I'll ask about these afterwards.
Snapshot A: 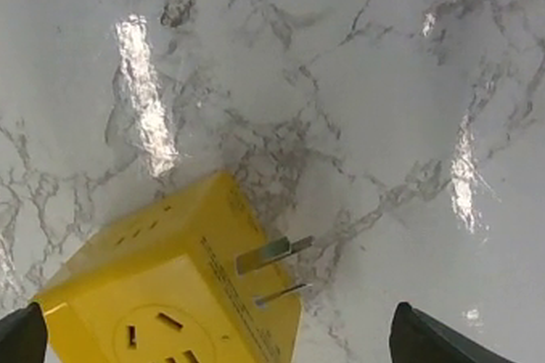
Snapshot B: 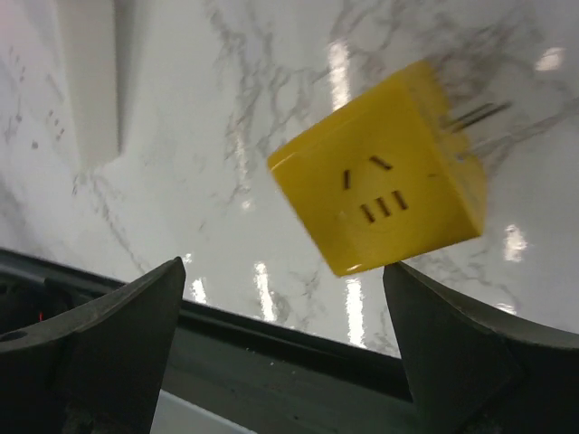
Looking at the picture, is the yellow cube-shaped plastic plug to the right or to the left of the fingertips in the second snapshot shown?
right
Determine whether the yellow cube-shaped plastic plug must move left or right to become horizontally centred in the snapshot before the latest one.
right
